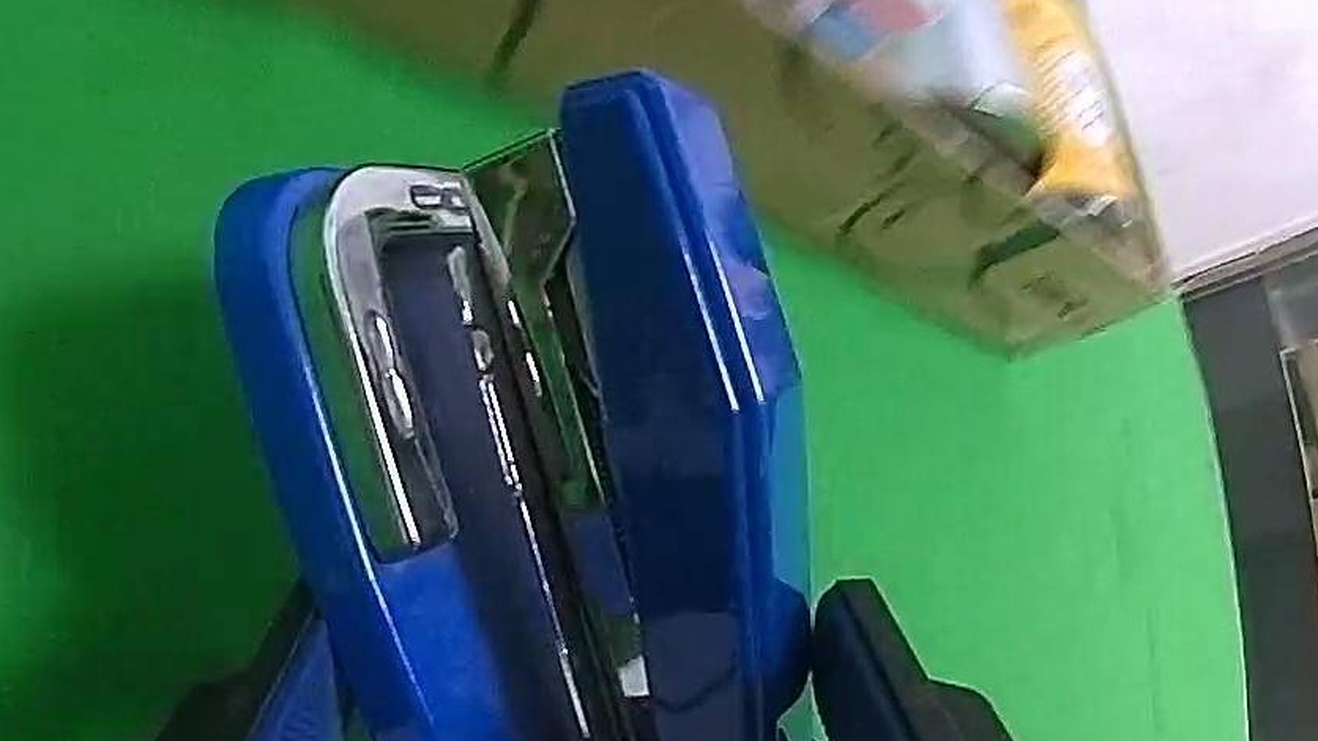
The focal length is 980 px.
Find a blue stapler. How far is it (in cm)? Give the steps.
Pixel: (519, 379)
Opposite edges: (324, 619), (803, 478)
Size in the image = √((803 − 324)² + (619 − 478)²) = 499 px
Real size ≈ 5.4 cm
Depth = focal length × real size / size in the image = 980 × 5.4 / 499 = 10.6 cm
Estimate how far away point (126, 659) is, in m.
0.137
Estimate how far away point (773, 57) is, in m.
0.198
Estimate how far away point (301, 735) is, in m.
0.091
